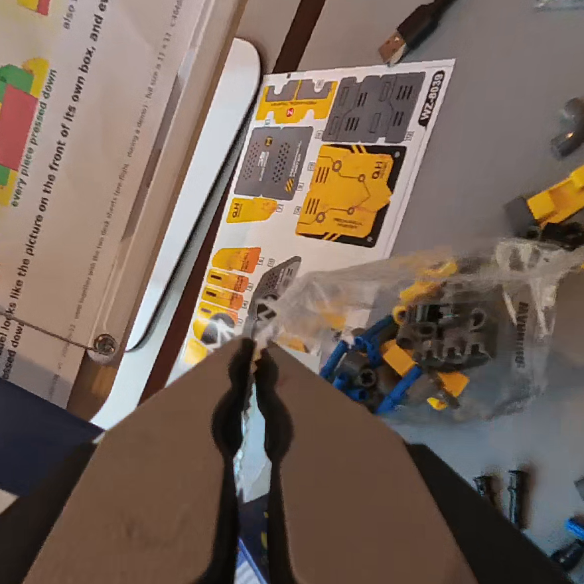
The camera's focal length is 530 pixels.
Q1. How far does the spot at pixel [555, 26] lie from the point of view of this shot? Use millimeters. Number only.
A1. 260

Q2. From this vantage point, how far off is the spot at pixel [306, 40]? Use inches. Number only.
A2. 13.9

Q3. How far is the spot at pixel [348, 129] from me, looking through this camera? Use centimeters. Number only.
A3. 31.6

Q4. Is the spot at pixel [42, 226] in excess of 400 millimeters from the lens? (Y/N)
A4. N

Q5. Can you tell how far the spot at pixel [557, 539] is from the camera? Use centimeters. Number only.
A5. 19.9

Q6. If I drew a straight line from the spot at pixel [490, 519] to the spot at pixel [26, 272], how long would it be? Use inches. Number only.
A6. 10.4

